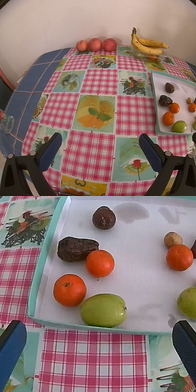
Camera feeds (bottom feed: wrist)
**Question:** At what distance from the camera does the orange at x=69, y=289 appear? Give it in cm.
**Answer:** Approximately 21cm

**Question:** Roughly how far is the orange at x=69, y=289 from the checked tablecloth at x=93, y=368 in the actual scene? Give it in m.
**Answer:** Approximately 0.09m

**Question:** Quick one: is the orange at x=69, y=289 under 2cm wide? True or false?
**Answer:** False

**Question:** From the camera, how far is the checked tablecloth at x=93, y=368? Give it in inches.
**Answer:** Approximately 8in

